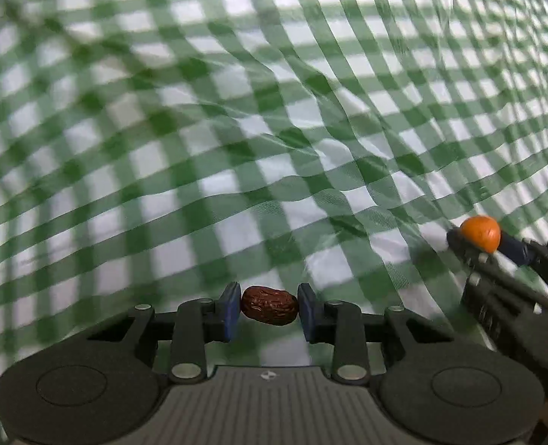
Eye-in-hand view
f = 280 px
Operator: If I'm looking through this camera, how far away is the surface at [284, 209]?
Robot: Approximately 250 mm.
Operator: Given the surface at [263, 270] and the surface at [142, 174], return the one closer to the camera.
Robot: The surface at [263, 270].
Operator: Find the distance between the surface at [358, 23] and the camera.
Robot: Approximately 296 mm.
Operator: what is distance of the surface at [489, 182] to the camera
Robot: Approximately 271 mm.
Operator: Of the surface at [488, 167] and the surface at [295, 232], which sits deeper in the scene?
Robot: The surface at [488, 167].
